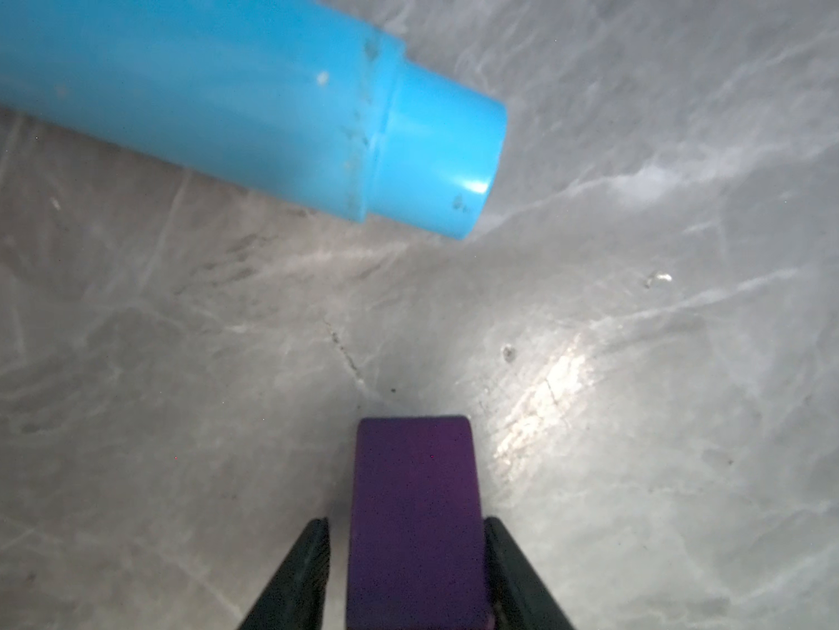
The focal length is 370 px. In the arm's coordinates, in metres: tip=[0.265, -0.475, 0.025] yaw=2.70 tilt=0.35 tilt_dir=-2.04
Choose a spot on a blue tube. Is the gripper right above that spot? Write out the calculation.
Blue tube: at (174, 98)
Going straight down, the gripper lands at: (401, 543)
Gap right in the image: about -0.035 m
Gap up in the image: about 0.088 m
Image right, in the arm's axes = (cos(yaw), sin(yaw)) = (cos(2.70), sin(2.70)) = (-0.904, 0.427)
Image up, in the arm's axes = (-sin(yaw), cos(yaw)) = (-0.427, -0.904)
Move = gap right * image right + gap up * image up = -0.035 * (-0.904, 0.427) + 0.088 * (-0.427, -0.904) = (-0.006, -0.094) m
Goal = tip + move = (0.265, -0.475) + (-0.006, -0.094) = (0.259, -0.569) m
Distance to move = sqrt((-0.006)^2 + (-0.094)^2) = 0.094 m
Lined up (within 0.02 m)? 0.094 >= 0.02, so no
